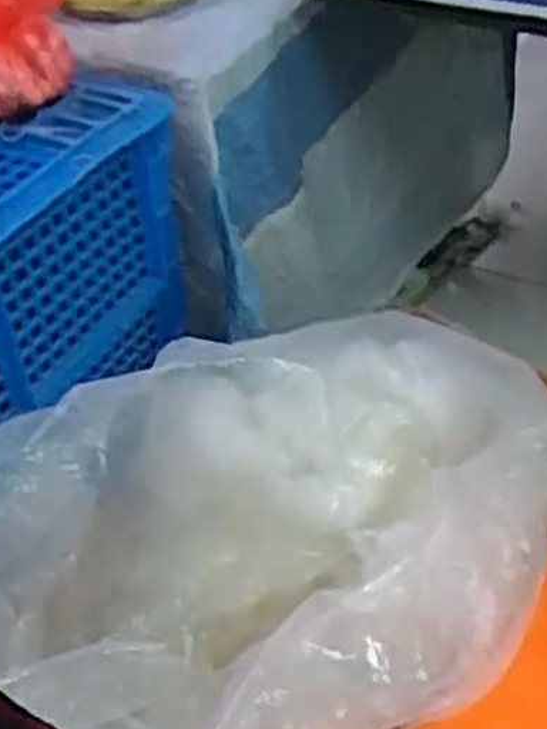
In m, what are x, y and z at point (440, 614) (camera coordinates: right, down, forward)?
(0.103, 0.154, 0.605)

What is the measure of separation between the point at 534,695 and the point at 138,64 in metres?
0.55

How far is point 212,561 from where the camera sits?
70.8 centimetres

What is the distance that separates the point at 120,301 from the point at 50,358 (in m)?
0.09

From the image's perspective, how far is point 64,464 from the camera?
0.61m

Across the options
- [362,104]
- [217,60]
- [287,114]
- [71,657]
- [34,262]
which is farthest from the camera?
[362,104]

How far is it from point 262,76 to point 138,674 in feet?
1.58

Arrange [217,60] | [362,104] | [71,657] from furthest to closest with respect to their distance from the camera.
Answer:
[362,104] > [217,60] > [71,657]

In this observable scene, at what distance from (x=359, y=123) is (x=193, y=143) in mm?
475

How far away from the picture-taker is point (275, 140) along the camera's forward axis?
35.21 inches

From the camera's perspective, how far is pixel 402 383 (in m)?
0.80

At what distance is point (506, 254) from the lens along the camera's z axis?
1.52 meters

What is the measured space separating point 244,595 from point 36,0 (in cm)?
44.0

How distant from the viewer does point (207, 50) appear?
833 millimetres

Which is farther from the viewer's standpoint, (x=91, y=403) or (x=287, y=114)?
(x=287, y=114)

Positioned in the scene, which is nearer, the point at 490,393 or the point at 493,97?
the point at 490,393

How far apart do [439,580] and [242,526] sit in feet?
0.56

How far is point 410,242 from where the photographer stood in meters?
1.52

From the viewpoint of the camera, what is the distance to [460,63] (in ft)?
4.02

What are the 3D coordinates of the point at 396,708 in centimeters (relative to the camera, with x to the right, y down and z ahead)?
(7.5, 20.9, 59.1)

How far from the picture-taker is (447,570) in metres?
0.63

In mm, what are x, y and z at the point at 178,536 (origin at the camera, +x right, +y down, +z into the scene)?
(-71, 129, 737)

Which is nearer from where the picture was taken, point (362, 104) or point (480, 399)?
point (480, 399)
